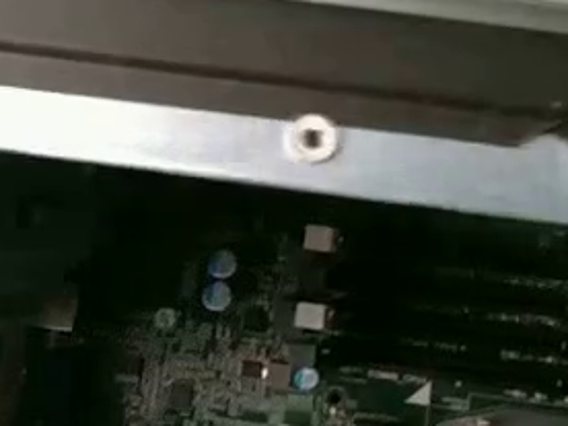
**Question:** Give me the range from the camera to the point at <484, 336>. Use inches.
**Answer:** Roughly 8.8 in from the viewpoint.

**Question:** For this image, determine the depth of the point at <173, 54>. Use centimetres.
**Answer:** Close to 8.4 cm.

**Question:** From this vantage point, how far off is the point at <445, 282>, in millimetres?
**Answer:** About 225 mm from the camera.

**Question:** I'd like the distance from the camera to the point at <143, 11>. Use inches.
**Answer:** About 3.3 in.

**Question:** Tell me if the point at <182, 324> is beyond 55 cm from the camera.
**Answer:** no

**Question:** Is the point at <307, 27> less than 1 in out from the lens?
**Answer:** no

